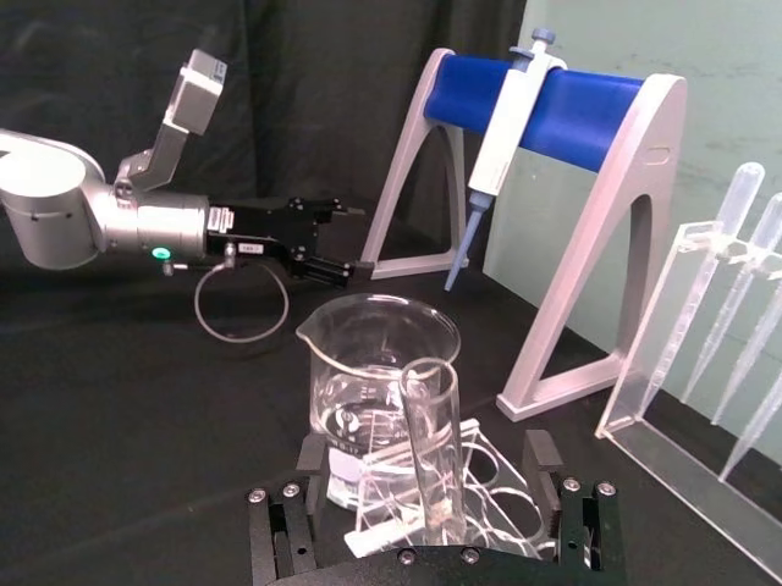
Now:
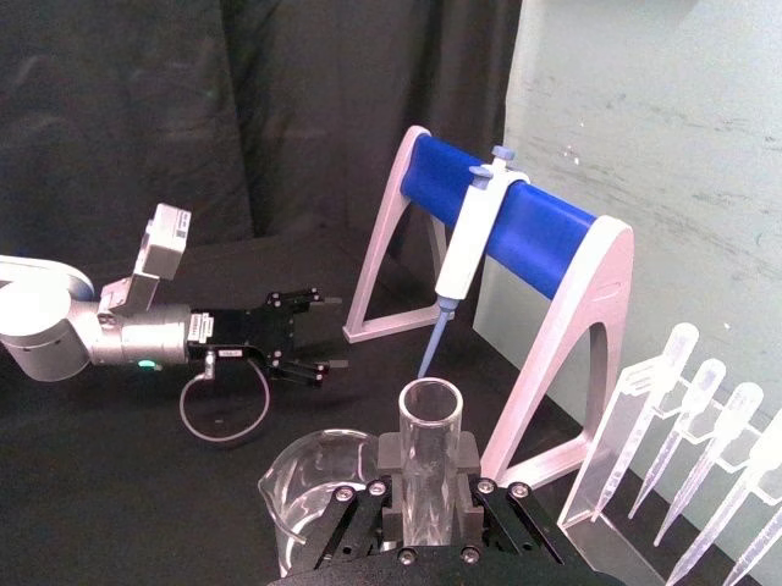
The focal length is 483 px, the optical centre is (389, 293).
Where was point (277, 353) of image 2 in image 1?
[302, 248]
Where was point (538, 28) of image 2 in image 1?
[545, 0]
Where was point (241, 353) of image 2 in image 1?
[262, 249]
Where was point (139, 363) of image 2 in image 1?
[154, 251]
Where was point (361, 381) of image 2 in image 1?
hidden
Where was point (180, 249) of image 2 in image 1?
[218, 92]
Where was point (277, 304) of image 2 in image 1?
[300, 208]
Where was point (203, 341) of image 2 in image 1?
[223, 231]
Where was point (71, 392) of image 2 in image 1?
[69, 307]
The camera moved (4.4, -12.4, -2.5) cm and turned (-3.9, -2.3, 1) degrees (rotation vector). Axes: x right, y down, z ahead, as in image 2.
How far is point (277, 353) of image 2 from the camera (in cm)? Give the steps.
Same point in image 1: (302, 248)
Lens distortion: small
Corrected for the turn = (302, 248) rotated by (3.9, 2.3, -1) degrees = (320, 216)
Shift in y = 216 - 353 = -137 px
Pixels from centre = 216 - 293 = -77 px
Depth = (focal length * move down - pixels from centre * move ahead) / shift = (483 * (-12.4) - (-77) * (-2.5)) / (-137) = (-5989.2 - 192.5) / (-137) = -6181.7 / (-137) = 45.1 cm
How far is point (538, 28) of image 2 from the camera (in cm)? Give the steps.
Same point in image 1: (545, 0)
Lens distortion: small
Corrected for the turn = (545, 0) rotated by (3.9, 2.3, -1) degrees = (569, -55)
Shift in y = -55 - 28 = -83 px
Pixels from centre = -55 - 293 = -348 px
Depth = (focal length * move down - pixels from centre * move ahead) / shift = (483 * (-12.4) - (-348) * (-2.5)) / (-83) = (-5989.2 - 870) / (-83) = -6859.2 / (-83) = 82.6 cm
